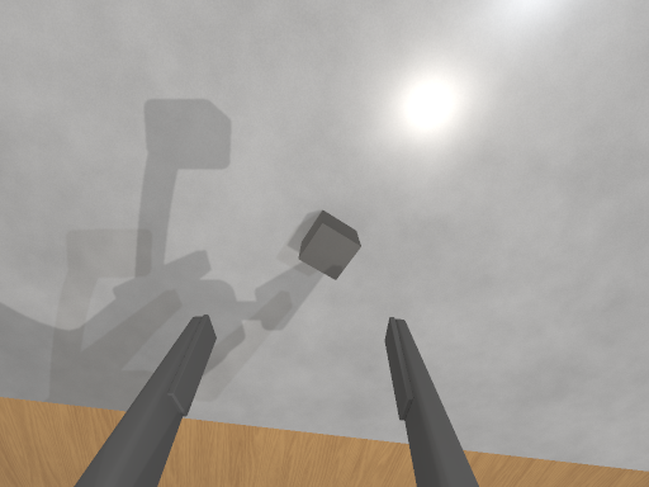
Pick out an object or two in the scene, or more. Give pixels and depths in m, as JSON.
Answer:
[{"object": "cube", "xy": [330, 245], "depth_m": 0.147}]

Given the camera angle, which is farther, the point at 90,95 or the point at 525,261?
the point at 525,261

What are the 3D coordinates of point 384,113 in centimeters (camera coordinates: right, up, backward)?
(3.1, 6.7, -14.5)

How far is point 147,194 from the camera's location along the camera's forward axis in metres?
0.16

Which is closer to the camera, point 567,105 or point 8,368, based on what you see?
point 567,105

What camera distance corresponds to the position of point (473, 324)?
0.648 ft

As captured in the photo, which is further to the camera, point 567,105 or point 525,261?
point 525,261

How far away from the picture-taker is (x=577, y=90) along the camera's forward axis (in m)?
0.14

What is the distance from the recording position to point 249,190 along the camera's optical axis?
6.31 inches

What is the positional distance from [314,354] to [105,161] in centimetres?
17.8

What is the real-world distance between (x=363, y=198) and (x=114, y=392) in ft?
0.80

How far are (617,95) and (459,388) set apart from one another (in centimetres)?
21.0

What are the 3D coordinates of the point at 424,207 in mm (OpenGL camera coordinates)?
(58, 21, -164)

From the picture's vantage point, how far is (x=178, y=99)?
142mm

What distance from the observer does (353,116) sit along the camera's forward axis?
145mm

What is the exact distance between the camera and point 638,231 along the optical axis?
171 mm

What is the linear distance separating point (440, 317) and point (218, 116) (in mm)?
186

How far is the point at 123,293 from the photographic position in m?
0.19
